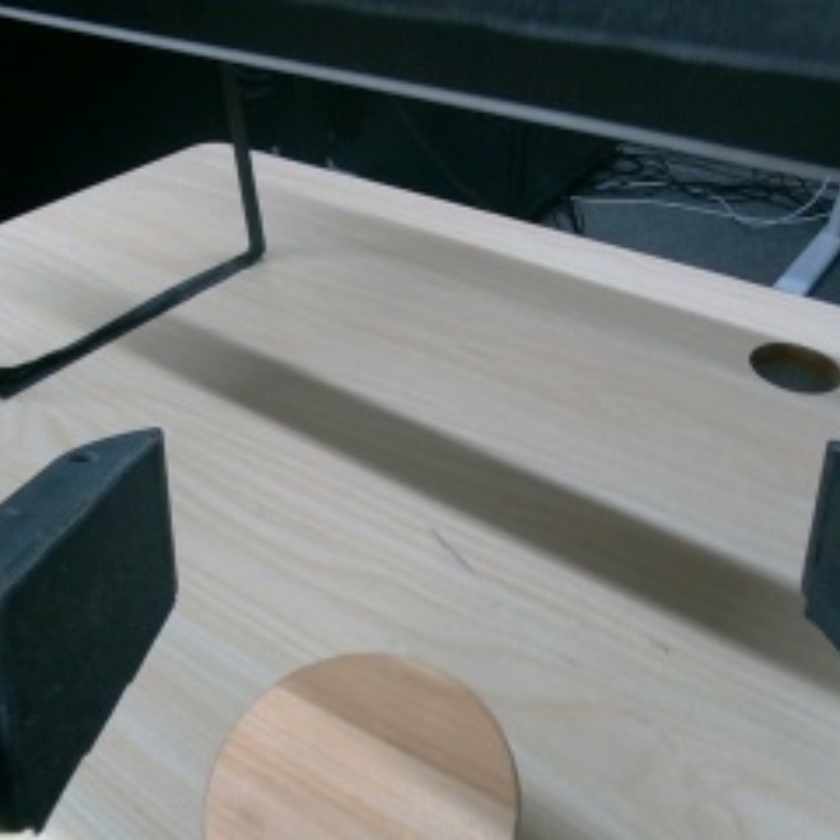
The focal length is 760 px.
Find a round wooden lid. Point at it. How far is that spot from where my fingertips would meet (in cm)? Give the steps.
Where the fingertips would meet: pixel (478, 463), depth ≈ 11.2 cm
Round wooden lid: pixel (365, 754), depth ≈ 16.6 cm
Ahead = object depth − fingertip depth = 16.6 − 11.2 = 5.4 cm
Right of the fingertips ≈ -2.0 cm
Down from the fingertips ≈ 6.7 cm
Total distance = √(ahead² + right² + down²) = √(5.4² + (-2.0)² + 6.7²) = 8.8 cm
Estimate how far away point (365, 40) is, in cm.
15.5
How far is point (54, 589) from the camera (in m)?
0.068
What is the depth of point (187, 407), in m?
0.401
